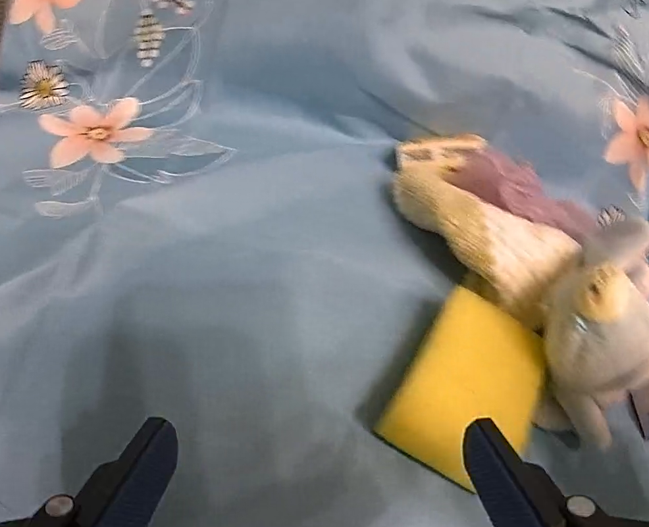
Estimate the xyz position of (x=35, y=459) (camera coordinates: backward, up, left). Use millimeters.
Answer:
(-125, -79, 126)

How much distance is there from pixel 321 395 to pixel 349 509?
0.184ft

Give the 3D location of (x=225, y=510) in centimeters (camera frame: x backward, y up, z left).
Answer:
(-13.7, -9.8, 4.0)

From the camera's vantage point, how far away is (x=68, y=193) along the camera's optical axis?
252 mm

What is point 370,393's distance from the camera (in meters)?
0.190

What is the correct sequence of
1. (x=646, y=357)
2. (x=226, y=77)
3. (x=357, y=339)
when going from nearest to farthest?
(x=646, y=357)
(x=357, y=339)
(x=226, y=77)

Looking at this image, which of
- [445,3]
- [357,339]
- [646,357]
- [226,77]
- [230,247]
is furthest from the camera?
[226,77]

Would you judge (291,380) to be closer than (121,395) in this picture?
No

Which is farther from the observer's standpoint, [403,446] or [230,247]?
[230,247]

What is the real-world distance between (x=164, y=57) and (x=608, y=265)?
0.391m

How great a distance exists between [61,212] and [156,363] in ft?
0.483

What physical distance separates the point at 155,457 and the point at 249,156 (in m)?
0.258

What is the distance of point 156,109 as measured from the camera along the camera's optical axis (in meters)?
0.348

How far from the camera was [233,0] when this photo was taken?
0.297 metres

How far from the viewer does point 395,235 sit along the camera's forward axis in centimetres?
28.0

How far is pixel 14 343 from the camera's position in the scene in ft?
0.513

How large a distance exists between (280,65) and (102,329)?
26.6 centimetres

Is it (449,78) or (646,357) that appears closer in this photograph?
(646,357)

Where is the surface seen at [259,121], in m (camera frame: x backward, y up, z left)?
(-0.356, 0.133, 0.059)

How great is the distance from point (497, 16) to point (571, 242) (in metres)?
0.219

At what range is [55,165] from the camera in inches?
10.83

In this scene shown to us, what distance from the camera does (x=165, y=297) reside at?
20.0 cm

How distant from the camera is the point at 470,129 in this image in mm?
341
